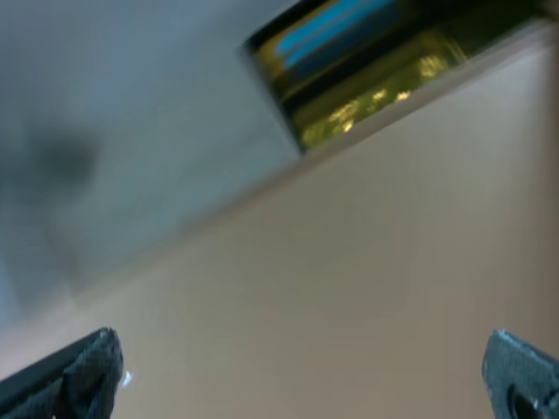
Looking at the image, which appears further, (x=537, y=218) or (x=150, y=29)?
(x=150, y=29)

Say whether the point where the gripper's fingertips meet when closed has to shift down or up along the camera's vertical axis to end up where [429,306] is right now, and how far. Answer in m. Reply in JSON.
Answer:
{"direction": "down", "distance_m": 0.138}

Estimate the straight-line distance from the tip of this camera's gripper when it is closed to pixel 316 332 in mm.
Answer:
639

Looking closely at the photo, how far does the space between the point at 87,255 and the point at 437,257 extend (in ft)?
3.69

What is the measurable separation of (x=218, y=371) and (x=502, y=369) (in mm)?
731

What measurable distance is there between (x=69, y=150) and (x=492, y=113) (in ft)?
4.32

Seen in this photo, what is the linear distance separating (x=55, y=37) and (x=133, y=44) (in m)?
0.30

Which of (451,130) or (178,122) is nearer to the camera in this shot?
(451,130)

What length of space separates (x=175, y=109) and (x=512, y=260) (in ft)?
3.43

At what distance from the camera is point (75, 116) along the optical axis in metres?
1.35

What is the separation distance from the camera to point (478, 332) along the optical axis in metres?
0.63

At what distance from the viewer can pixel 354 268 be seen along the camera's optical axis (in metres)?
0.69

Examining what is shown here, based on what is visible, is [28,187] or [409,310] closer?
[409,310]

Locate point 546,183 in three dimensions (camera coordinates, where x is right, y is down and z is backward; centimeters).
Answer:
(46.4, -4.5, -62.2)

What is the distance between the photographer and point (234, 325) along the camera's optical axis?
740 millimetres

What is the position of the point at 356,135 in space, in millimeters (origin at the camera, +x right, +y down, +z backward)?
(149, -141, -713)

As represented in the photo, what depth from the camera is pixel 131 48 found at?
1.30m

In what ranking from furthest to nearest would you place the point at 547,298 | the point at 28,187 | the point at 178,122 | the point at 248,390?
the point at 28,187
the point at 178,122
the point at 248,390
the point at 547,298

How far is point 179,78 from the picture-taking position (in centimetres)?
124.7

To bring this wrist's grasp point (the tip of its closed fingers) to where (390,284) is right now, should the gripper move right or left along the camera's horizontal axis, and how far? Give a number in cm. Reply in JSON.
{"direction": "right", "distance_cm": 19.7}

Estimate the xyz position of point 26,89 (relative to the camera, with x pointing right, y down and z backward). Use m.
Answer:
(-0.901, -0.431, -1.395)

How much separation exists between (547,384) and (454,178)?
65.7 centimetres

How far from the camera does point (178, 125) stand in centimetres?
123.2

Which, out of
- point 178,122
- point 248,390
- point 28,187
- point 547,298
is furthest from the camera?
point 28,187

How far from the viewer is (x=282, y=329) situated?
71.6 cm

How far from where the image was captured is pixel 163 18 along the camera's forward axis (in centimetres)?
128.1

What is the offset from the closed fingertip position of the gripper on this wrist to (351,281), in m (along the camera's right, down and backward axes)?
(0.128, 0.098, -0.598)
